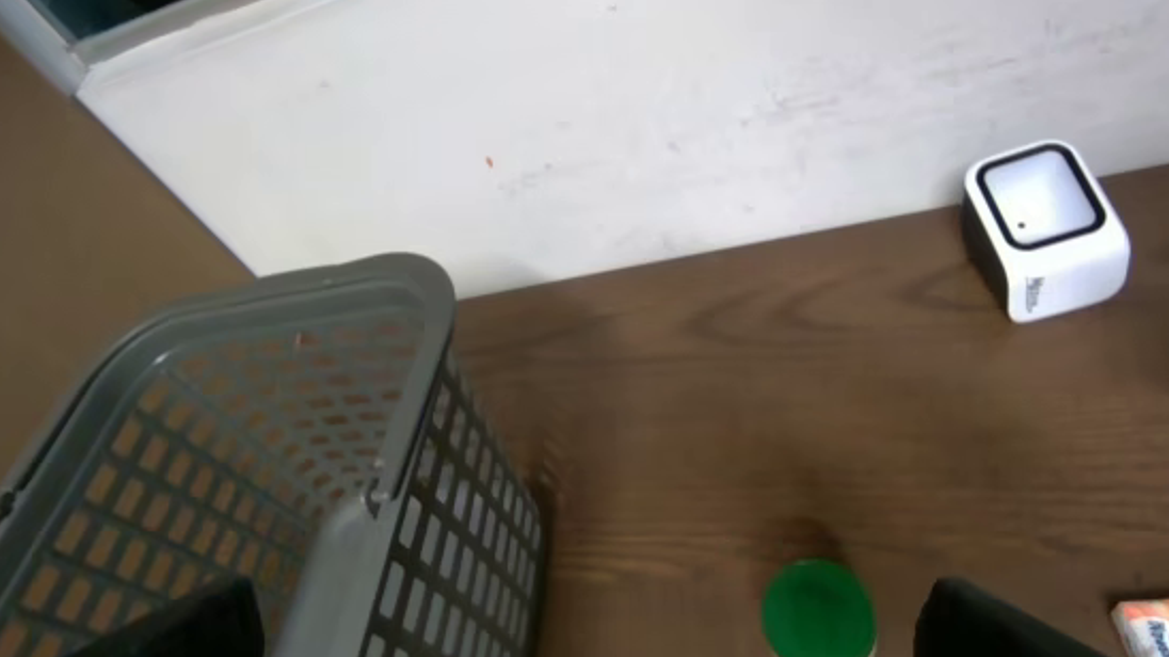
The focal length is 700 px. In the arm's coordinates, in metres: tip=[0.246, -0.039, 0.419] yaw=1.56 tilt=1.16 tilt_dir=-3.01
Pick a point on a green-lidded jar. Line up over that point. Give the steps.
Green-lidded jar: at (818, 604)
Spot straight below the gripper: below the image
Gap right in the image ~ 0.039 m
Gap up in the image ~ 0.118 m
Image right, in the arm's axes = (cos(yaw), sin(yaw)) = (cos(1.56), sin(1.56)) = (0.011, 1.000)
Image up, in the arm's axes = (-sin(yaw), cos(yaw)) = (-1.000, 0.011)
Move = gap right * image right + gap up * image up = 0.039 * (0.011, 1.000) + 0.118 * (-1.000, 0.011) = (-0.118, 0.040) m
Target = tip + move = (0.246, -0.039) + (-0.118, 0.040) = (0.128, 0.001) m
Distance to move = sqrt((-0.118)**2 + 0.040**2) = 0.125 m
Lined up before the move (within 0.02 m)? 0.125 >= 0.02, so no
